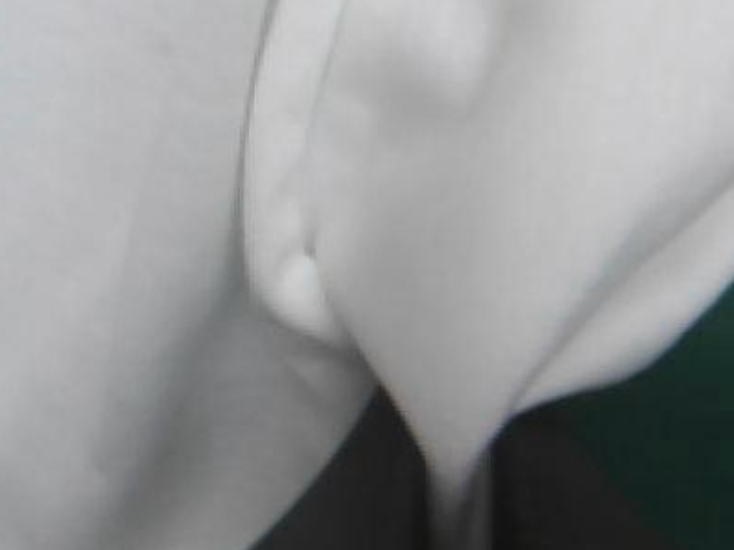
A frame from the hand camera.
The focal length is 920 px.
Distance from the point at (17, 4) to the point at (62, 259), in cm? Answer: 3.5
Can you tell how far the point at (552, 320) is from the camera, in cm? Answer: 10.6
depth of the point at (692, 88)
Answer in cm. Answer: 10.3
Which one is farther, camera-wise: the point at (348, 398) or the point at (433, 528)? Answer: point at (348, 398)
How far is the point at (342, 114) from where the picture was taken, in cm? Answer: 11.7
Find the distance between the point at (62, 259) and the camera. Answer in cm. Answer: 13.3
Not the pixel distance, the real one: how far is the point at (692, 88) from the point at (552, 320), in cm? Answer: 3.2
